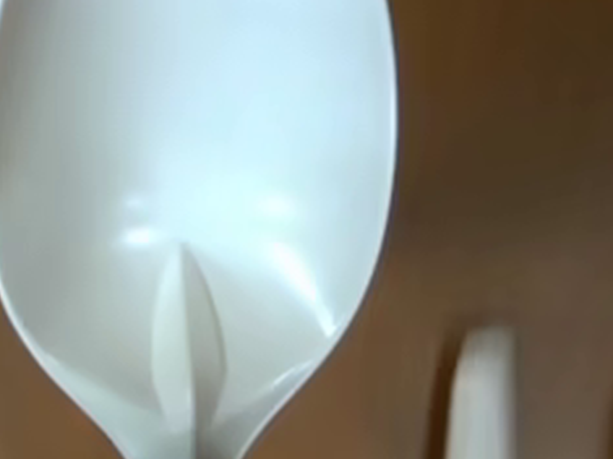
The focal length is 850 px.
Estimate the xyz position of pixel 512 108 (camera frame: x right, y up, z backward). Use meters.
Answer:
(0.032, 0.019, -0.140)

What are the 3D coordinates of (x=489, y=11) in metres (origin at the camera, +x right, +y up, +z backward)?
(0.028, 0.034, -0.137)

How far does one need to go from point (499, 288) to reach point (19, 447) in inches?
3.30

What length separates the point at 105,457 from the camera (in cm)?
14.0

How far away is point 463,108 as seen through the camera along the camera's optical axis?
0.139 metres

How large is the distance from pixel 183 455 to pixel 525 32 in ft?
0.280

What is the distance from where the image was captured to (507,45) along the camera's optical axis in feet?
0.453

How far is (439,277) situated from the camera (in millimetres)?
143

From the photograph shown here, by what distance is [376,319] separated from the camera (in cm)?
14.2

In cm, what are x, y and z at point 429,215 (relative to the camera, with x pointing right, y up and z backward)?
(1.9, 0.2, -14.1)

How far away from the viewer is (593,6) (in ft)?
0.456

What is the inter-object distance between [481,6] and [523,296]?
47 mm

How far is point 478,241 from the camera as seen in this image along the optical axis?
0.468 feet

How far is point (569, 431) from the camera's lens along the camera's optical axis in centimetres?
15.0

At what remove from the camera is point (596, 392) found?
0.492 ft
